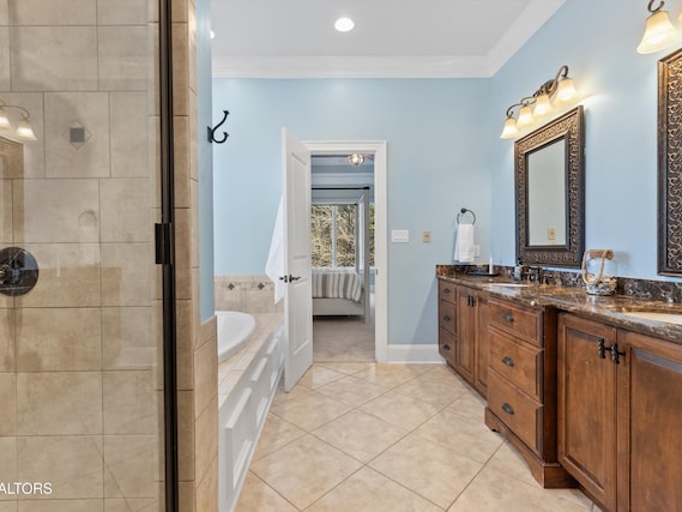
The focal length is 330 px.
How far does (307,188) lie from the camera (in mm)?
2999

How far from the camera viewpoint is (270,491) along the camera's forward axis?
1.47 meters

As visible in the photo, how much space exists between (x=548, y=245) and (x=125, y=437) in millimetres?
2628

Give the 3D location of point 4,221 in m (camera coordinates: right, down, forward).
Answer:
(-0.77, -0.08, 0.72)

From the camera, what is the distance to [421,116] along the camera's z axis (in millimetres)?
3169

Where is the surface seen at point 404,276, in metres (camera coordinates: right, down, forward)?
(0.61, 0.20, 3.20)

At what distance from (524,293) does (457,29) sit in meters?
2.25

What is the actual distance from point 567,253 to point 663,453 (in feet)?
4.56

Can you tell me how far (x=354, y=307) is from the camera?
503cm

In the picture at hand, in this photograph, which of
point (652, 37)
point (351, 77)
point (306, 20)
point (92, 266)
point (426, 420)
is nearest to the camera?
point (92, 266)

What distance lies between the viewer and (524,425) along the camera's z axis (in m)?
1.65

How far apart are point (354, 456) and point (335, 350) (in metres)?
1.79

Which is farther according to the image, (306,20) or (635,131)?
(306,20)

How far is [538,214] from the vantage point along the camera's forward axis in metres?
2.52

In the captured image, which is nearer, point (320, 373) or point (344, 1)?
point (344, 1)

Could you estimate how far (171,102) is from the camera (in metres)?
0.92

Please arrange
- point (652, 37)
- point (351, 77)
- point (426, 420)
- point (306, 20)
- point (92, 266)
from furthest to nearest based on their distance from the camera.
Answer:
1. point (351, 77)
2. point (306, 20)
3. point (426, 420)
4. point (652, 37)
5. point (92, 266)

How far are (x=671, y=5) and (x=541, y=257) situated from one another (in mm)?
1453

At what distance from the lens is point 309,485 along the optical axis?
4.97ft

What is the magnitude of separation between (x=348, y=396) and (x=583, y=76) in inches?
103

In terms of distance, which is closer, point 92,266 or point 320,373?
point 92,266

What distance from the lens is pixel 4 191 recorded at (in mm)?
723

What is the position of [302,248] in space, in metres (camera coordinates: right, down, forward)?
(-0.35, -0.06, 2.89)
